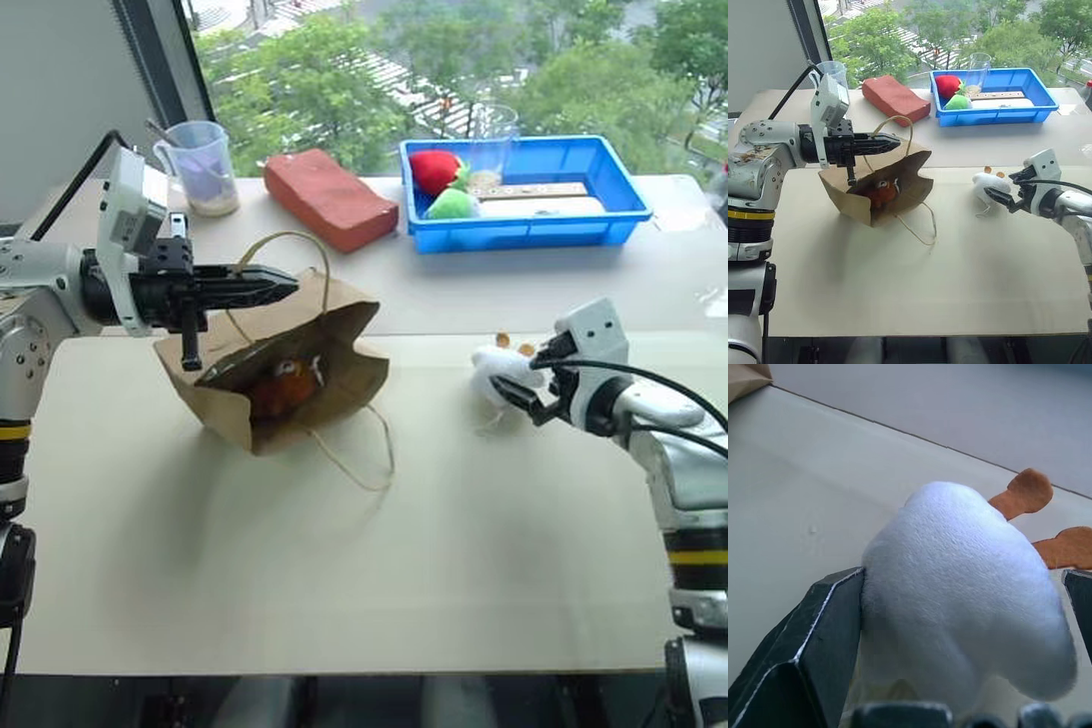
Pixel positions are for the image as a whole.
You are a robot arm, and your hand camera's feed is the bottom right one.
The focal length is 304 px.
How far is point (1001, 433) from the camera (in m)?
0.165
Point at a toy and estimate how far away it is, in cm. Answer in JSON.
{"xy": [963, 591], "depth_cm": 8.1}
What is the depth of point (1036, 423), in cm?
16.9
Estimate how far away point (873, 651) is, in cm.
9.2
